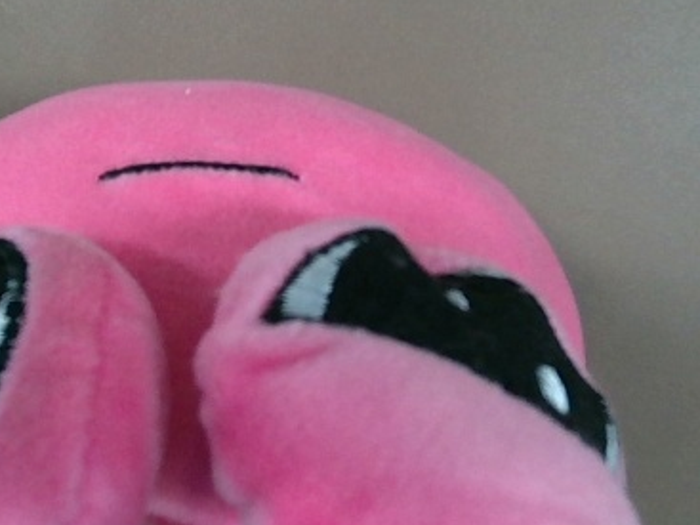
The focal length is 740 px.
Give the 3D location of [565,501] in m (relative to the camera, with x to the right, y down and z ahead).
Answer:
(0.021, 0.023, 0.074)

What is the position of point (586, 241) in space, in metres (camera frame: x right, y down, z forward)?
(0.079, -0.007, 0.257)

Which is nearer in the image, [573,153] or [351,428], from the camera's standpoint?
[351,428]

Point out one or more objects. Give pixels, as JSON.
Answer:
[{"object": "toy", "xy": [237, 199]}]

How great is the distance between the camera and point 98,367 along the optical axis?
0.262 ft

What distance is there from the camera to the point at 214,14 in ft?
0.75

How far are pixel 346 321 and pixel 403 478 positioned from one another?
0.70 inches

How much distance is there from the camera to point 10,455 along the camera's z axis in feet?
0.23

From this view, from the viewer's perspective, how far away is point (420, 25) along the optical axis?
23.6 cm

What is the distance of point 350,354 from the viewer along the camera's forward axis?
0.08 m

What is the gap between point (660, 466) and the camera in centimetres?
28.0

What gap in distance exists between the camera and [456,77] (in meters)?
0.24

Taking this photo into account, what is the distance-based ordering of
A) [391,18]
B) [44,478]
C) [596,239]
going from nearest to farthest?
[44,478], [391,18], [596,239]

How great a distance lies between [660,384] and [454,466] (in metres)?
0.22

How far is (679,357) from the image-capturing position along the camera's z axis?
27.0 cm

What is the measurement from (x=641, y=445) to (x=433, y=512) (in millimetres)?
231
